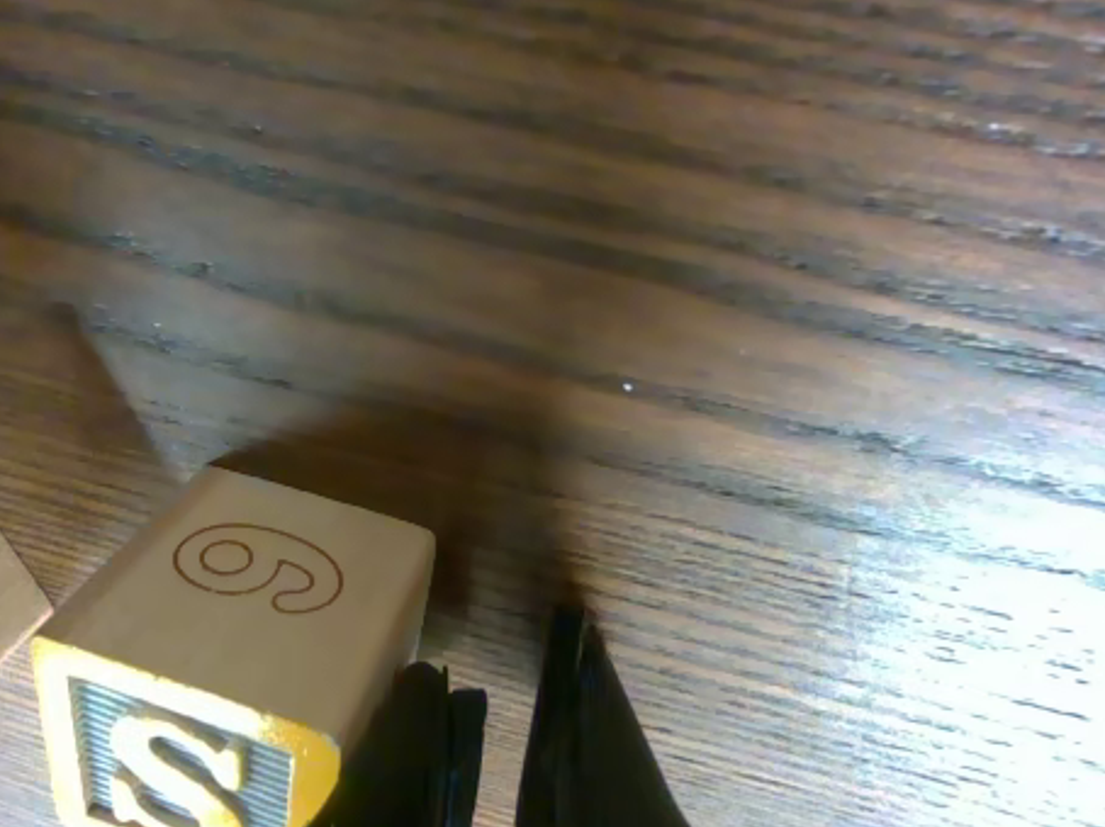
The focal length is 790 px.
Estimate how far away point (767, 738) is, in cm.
9.4
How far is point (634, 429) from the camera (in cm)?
8.0
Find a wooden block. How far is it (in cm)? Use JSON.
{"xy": [222, 653], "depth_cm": 7.6}
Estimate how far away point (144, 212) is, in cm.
8.3
